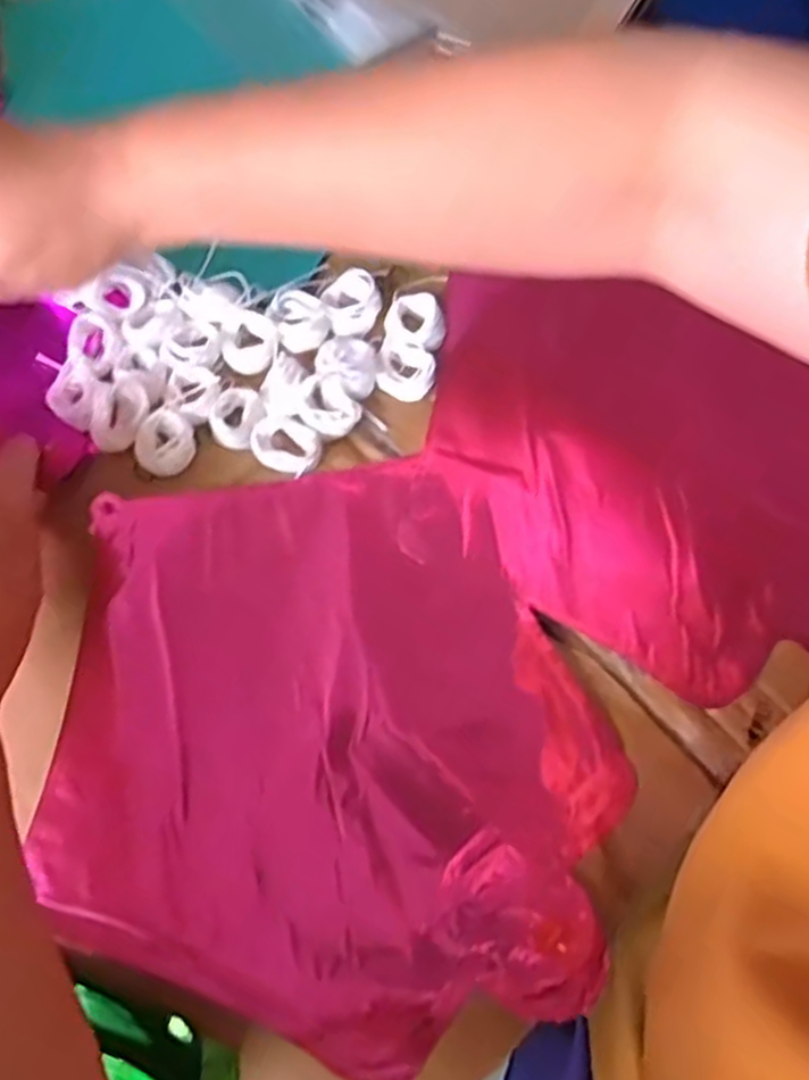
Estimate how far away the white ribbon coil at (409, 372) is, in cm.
39.8
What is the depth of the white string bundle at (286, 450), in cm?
38.5
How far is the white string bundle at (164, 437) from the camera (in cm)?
38.2
